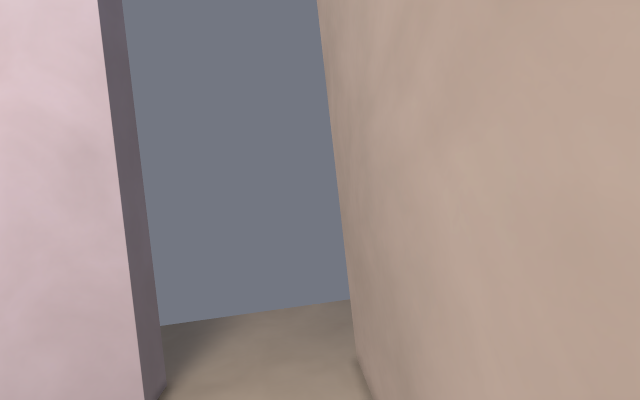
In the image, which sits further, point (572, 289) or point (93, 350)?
point (93, 350)

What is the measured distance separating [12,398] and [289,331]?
3.274 feet

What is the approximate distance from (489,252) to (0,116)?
1.39 m

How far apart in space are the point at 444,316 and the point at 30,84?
4.381 ft

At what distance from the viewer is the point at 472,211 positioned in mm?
317

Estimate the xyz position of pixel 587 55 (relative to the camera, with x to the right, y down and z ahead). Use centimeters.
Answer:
(15.3, -8.3, 18.1)

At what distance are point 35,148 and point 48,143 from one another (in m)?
0.04

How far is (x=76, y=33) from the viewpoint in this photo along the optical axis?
1013 mm

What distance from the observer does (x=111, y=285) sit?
1.02 meters

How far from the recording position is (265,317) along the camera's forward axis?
1.80 m

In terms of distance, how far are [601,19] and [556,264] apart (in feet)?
0.50

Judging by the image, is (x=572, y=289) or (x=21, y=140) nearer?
(x=572, y=289)

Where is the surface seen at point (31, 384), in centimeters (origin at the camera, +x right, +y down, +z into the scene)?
(-91.4, 58.5, 100.1)

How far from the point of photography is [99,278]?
3.341 ft

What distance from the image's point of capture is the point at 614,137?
0.563 feet

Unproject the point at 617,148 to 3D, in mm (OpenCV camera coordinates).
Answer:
(161, -28, 171)

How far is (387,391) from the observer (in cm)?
77.8

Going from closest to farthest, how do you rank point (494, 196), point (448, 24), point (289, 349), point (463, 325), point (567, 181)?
point (567, 181) < point (494, 196) < point (448, 24) < point (463, 325) < point (289, 349)

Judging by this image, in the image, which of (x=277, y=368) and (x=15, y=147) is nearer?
(x=15, y=147)

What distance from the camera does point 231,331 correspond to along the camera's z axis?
64.93 inches

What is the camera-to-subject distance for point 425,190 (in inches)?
16.64

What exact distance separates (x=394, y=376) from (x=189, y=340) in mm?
1261

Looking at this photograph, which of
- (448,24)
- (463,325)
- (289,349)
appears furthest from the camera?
(289,349)
